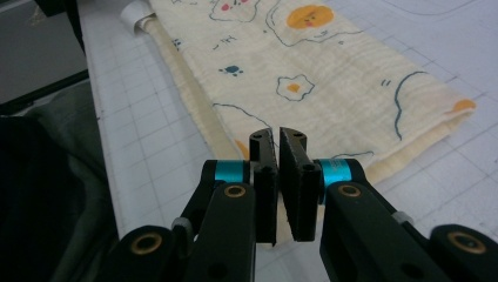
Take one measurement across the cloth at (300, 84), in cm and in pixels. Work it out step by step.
True span: about 22.6 cm
Edges: (168, 63), (471, 111)
Span in the image = sqrt((471 - 168)^2 + (111 - 63)^2) = 307 px
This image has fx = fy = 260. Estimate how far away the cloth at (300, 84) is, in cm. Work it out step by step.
Distance = focal length * true span / span in the image = 260 * 22.6 / 307 = 19.1 cm
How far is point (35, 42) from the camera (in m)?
1.619
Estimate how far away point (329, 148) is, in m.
0.151
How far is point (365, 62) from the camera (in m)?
0.181
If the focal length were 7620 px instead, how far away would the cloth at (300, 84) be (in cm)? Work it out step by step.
Distance = focal length * true span / span in the image = 7620 * 22.6 / 307 = 561.0 cm
